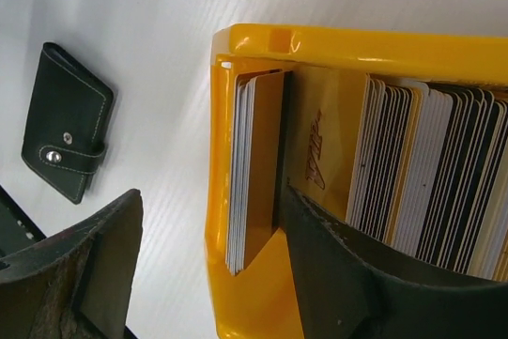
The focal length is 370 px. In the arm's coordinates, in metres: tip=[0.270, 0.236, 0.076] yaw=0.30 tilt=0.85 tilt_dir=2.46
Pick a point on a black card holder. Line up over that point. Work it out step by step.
Black card holder: at (71, 101)
Where the gripper would land: (224, 191)
Gap right in the picture ~ -0.156 m
Gap up in the picture ~ 0.027 m
Picture right, in the arm's axes = (cos(yaw), sin(yaw)) = (cos(0.30), sin(0.30)) = (0.955, 0.296)
Picture up, in the arm's axes = (-sin(yaw), cos(yaw)) = (-0.296, 0.955)
Move = gap right * picture right + gap up * picture up = -0.156 * (0.955, 0.296) + 0.027 * (-0.296, 0.955) = (-0.157, -0.020) m
Target = tip + move = (0.270, 0.236) + (-0.157, -0.020) = (0.113, 0.216) m
Distance to move = sqrt((-0.157)**2 + (-0.020)**2) = 0.158 m
Already lined up (within 0.02 m)? 0.158 >= 0.02, so no
